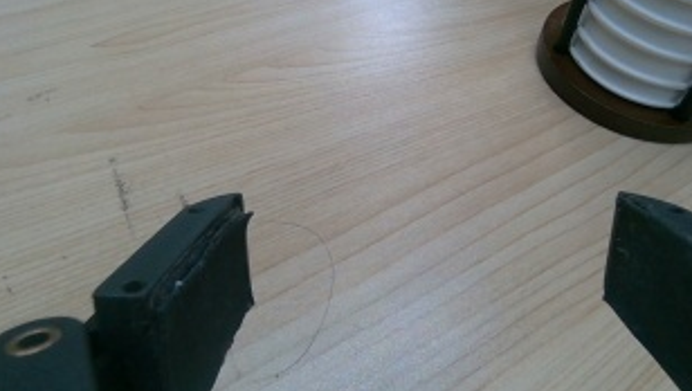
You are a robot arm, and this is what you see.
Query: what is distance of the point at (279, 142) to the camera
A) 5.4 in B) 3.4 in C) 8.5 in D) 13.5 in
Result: C)
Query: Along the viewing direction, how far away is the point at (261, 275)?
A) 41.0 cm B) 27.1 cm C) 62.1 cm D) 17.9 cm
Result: D)
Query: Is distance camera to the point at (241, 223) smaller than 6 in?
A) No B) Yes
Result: B)
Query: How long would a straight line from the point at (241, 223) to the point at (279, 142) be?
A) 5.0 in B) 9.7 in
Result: A)
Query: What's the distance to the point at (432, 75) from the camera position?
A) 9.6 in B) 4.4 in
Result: A)
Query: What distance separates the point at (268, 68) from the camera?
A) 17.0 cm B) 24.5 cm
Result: B)
